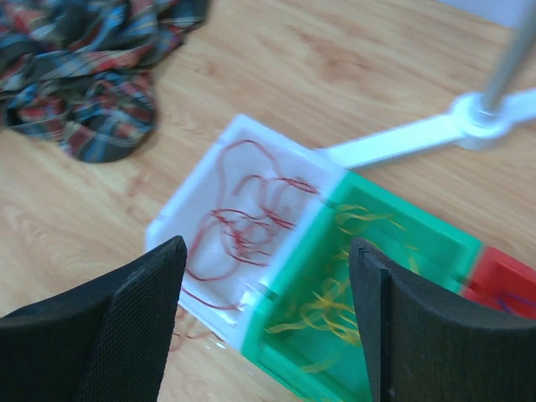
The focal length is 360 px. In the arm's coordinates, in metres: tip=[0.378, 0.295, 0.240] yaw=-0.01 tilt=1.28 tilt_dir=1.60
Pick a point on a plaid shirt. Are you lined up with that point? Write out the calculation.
Plaid shirt: at (42, 62)
Spot straight below the gripper: (301, 305)
Error right in the picture: about -0.295 m
Error up in the picture: about 0.269 m
Picture right, in the arm's axes = (cos(yaw), sin(yaw)) = (cos(-0.01), sin(-0.01)) = (1.000, -0.010)
Picture up, in the arm's axes = (-sin(yaw), cos(yaw)) = (0.010, 1.000)
Move = error right * picture right + error up * picture up = -0.295 * (1.000, -0.010) + 0.269 * (0.010, 1.000) = (-0.292, 0.272) m
Target = tip + move = (0.378, 0.295) + (-0.292, 0.272) = (0.086, 0.567) m
Length of the move = sqrt((-0.292)^2 + 0.272^2) = 0.399 m
Lined up (within 0.02 m)? 0.399 >= 0.02, so no
